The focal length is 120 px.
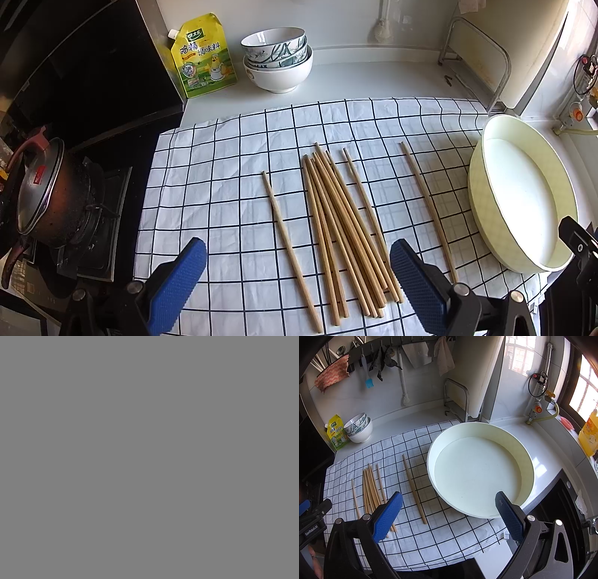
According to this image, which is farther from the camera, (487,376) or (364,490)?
(364,490)

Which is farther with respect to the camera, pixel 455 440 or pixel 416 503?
pixel 455 440

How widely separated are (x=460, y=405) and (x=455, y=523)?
427mm

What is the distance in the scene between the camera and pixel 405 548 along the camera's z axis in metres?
0.214

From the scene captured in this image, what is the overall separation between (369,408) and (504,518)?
623mm

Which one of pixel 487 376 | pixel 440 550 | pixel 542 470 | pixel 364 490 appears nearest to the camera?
pixel 440 550

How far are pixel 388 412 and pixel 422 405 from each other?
0.182 meters

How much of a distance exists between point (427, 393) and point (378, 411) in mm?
259

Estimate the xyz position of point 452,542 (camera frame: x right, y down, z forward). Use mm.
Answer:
(9, 189, 230)

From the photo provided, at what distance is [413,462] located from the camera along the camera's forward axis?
0.360m

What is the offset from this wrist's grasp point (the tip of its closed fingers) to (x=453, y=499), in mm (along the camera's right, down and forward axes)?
(10, 50, 142)

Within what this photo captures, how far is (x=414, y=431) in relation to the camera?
40.5 centimetres

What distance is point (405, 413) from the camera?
51.6cm

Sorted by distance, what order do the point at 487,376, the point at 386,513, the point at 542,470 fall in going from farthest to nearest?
1. the point at 542,470
2. the point at 487,376
3. the point at 386,513

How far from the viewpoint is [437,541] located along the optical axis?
0.231 metres

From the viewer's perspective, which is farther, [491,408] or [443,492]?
[491,408]

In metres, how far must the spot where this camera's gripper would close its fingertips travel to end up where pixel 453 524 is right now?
0.171

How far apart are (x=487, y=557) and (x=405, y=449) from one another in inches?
16.84

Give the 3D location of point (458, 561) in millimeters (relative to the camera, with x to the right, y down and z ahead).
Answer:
(22, 236, 202)

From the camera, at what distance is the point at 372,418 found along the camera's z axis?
457 mm

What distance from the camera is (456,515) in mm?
271

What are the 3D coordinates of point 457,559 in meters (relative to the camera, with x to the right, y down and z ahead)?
(0.020, 0.229, 0.206)

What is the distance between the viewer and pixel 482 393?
1.013 feet

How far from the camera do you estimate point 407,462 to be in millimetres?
360

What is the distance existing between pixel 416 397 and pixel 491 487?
51.2cm

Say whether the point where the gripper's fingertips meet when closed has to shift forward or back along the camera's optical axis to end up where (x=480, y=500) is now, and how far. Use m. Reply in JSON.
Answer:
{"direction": "forward", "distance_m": 0.140}

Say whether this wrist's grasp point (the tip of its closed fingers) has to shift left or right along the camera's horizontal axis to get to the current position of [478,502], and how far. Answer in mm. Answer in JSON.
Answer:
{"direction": "right", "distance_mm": 72}
